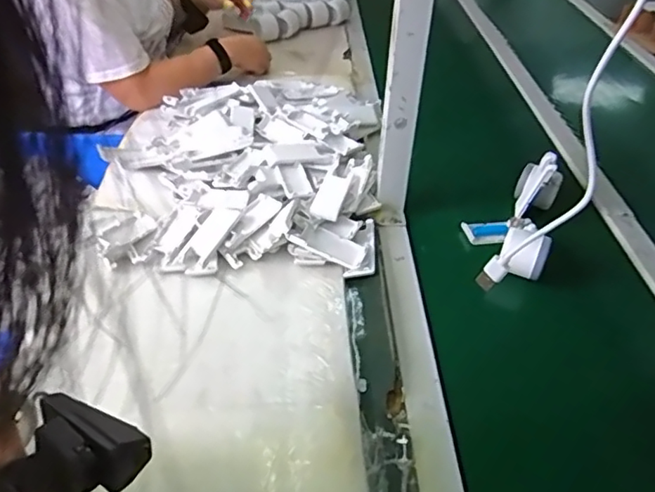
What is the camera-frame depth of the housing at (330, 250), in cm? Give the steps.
Opposite edges: (287, 233), (359, 266)
True size across the view ≈ 10.1 cm
Apparent size = √((359 − 287)² + (266 − 233)²) = 79 px
Focal length ≈ 560 px
Distance from the camera = focal length × true size / apparent size = 560 × 10.1 / 79 = 71.6 cm
